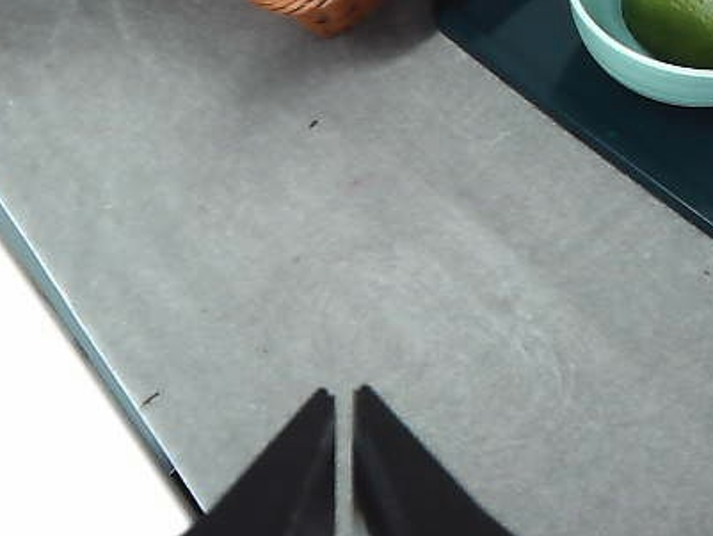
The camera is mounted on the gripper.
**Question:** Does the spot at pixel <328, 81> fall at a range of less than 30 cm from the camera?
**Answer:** No

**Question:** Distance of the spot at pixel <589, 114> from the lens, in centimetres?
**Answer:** 38.1 cm

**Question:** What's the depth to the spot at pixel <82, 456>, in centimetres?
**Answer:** 36.3 cm

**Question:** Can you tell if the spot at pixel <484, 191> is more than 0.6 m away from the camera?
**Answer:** No

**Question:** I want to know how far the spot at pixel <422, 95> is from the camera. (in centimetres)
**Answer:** 40.7 cm

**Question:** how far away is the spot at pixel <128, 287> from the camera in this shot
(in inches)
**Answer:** 15.5 in

